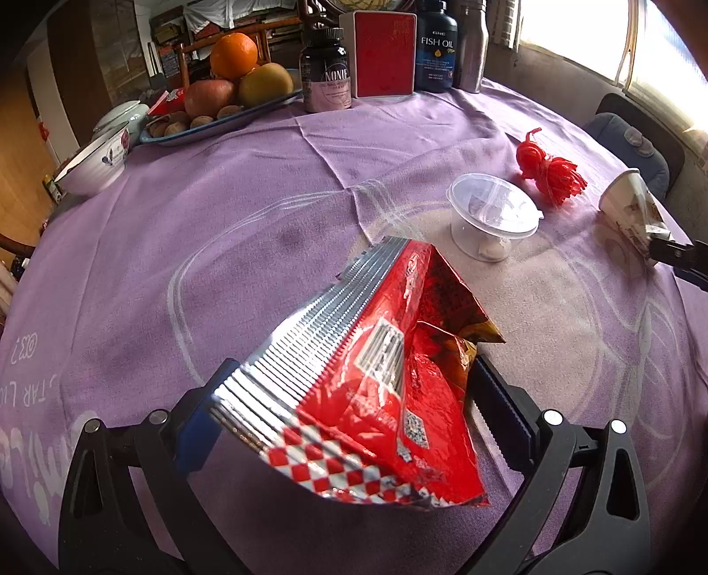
If I'm looking through this camera, how far away is the surface at x=164, y=289 in cm? Tell me briefly.
Roughly 13.6cm from the viewpoint.
depth check: the surface at x=363, y=70 vs the surface at x=206, y=452, which is farther
Answer in a sentence.
That would be the surface at x=363, y=70.
What's the distance to the surface at x=202, y=491 from the camera position in cm? Tell me briefly.
Roughly 7.7cm from the viewpoint.
